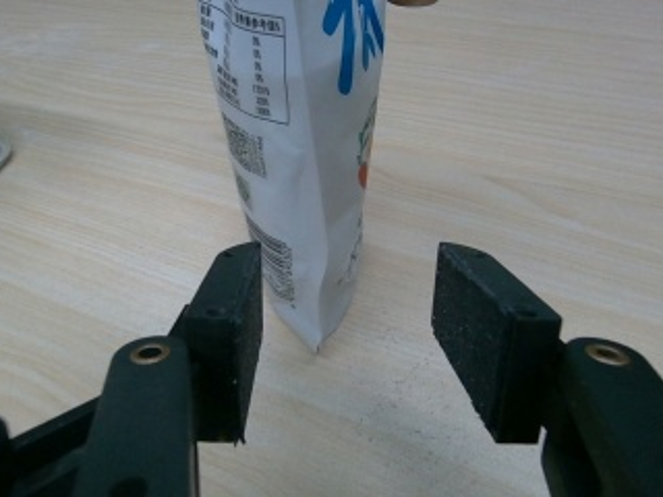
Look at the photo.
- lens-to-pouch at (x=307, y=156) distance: 4.7 in.
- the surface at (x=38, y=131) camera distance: 11.0 in.
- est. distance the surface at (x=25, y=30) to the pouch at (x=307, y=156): 16.8 in.
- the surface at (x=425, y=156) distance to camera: 10.2 in.
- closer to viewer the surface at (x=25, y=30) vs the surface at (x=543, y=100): The surface at (x=543, y=100).
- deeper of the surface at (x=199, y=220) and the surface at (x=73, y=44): The surface at (x=73, y=44).
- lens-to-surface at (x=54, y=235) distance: 8.5 in.
